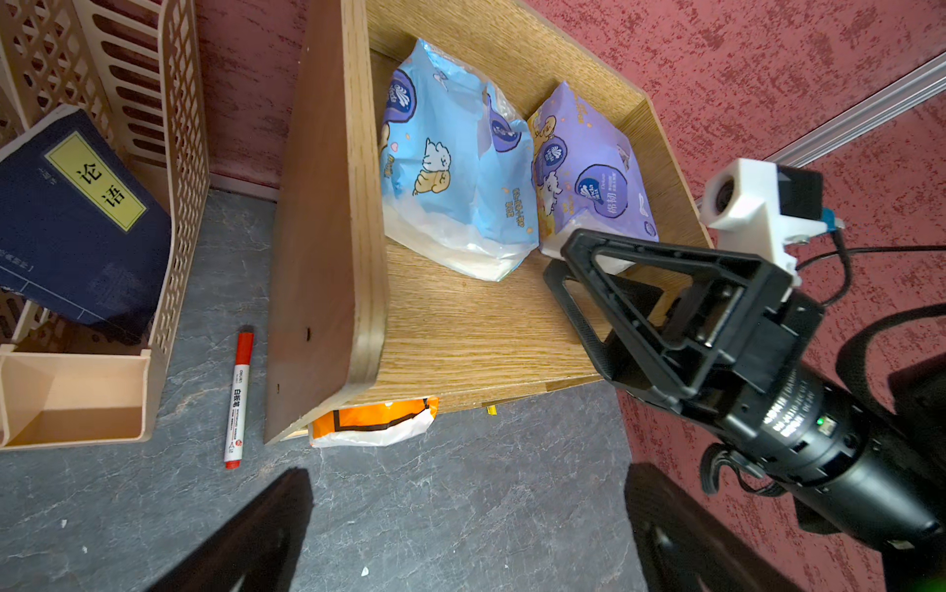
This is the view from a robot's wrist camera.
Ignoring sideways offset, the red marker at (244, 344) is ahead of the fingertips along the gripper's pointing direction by 10.9 inches.
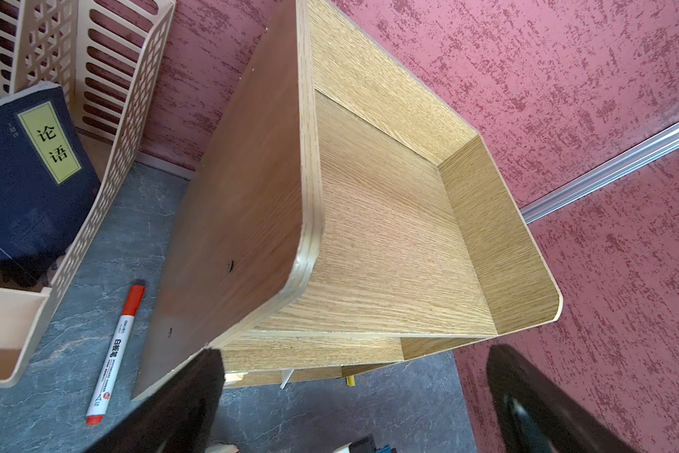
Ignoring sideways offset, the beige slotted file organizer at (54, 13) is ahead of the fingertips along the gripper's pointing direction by 10.2 inches.
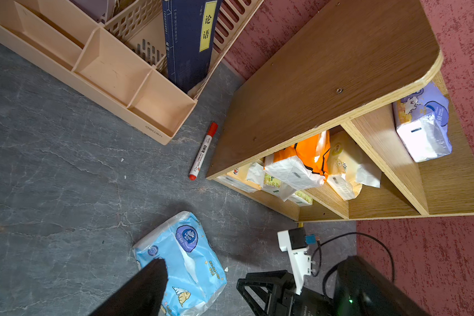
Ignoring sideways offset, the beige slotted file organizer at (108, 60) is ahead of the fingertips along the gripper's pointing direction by 11.6 inches.
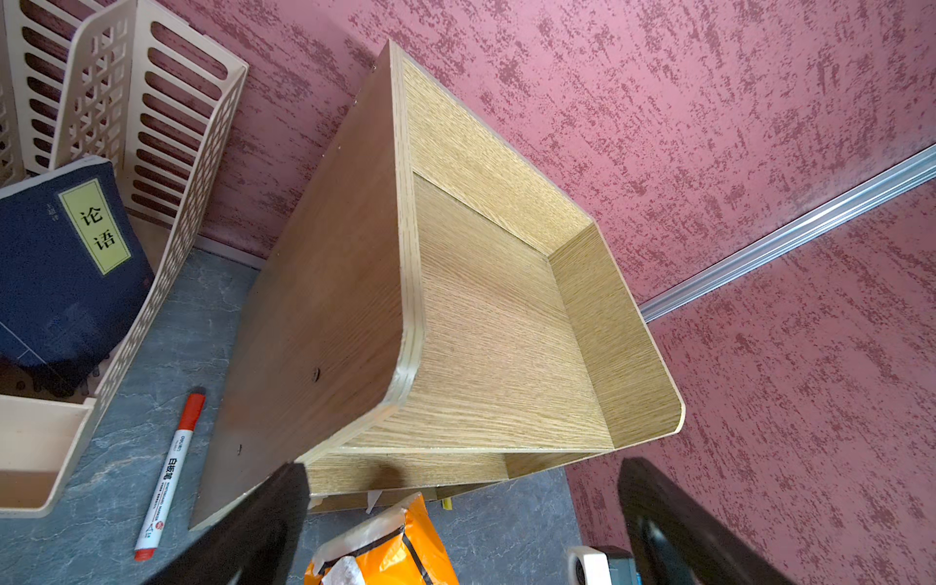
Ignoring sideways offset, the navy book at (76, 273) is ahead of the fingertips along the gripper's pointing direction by 8.4 inches.
